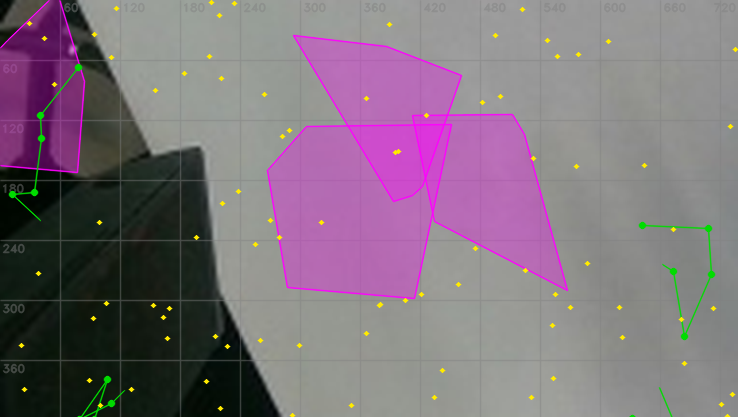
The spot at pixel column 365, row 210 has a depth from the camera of twenty-one centimetres.
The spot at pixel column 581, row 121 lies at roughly nineteen centimetres from the camera.
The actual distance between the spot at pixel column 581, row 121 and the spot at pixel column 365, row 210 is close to six centimetres.
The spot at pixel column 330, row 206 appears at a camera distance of twenty-one centimetres.
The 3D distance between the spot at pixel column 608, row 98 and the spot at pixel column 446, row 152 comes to four centimetres.
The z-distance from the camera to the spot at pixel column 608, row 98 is nineteen centimetres.
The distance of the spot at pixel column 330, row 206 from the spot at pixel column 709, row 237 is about nine centimetres.
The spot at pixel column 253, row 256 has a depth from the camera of twenty-one centimetres.
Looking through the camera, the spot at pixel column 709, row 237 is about nineteen centimetres away.
